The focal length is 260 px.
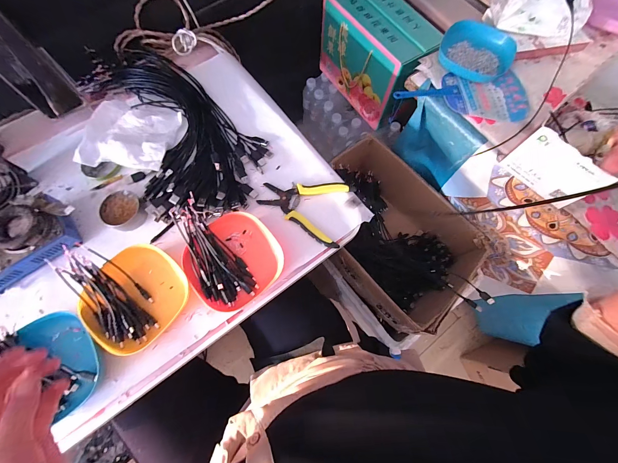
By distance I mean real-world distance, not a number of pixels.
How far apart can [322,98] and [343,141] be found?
0.18 meters

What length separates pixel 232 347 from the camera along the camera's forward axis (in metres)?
0.82

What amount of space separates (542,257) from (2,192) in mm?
993

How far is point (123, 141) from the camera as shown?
47.8 cm

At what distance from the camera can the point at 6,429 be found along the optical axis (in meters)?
0.21

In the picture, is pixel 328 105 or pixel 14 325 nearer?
pixel 14 325

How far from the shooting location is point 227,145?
491 mm

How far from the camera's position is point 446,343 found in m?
0.86

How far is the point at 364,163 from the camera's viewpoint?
0.80 meters

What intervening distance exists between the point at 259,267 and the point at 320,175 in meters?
0.20

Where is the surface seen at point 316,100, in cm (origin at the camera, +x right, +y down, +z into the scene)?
(2.8, -45.6, 91.0)

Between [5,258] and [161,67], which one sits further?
[161,67]

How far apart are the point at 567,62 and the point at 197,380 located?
3.125ft

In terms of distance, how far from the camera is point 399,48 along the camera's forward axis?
2.135 feet

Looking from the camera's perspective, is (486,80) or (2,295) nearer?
(2,295)

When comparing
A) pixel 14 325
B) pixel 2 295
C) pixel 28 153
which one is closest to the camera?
pixel 14 325

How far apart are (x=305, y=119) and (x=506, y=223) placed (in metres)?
0.83

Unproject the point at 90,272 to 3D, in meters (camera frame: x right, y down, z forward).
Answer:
(-0.326, 0.061, 0.390)

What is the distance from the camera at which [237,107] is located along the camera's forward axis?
20.82 inches

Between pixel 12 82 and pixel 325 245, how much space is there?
60.1cm

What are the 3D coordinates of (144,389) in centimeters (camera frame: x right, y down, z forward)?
(-23.5, 22.6, 37.4)

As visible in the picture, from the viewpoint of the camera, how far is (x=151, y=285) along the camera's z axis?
411mm

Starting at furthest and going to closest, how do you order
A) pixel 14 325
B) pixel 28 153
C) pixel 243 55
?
pixel 243 55 > pixel 28 153 > pixel 14 325
